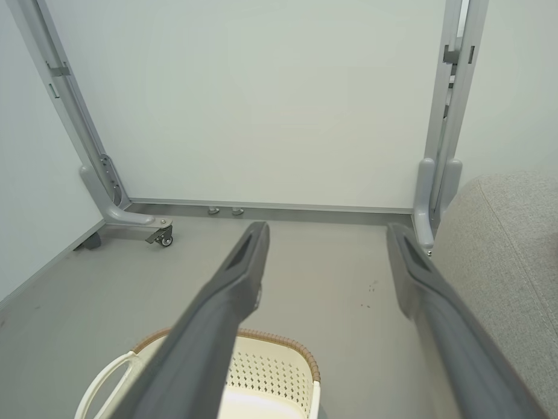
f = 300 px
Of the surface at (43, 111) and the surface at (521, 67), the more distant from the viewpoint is the surface at (43, 111).
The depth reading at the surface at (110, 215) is ninety-three centimetres.
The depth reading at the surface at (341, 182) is eighty-two centimetres.
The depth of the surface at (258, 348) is forty-seven centimetres.
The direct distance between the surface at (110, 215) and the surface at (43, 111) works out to thirty-one centimetres.
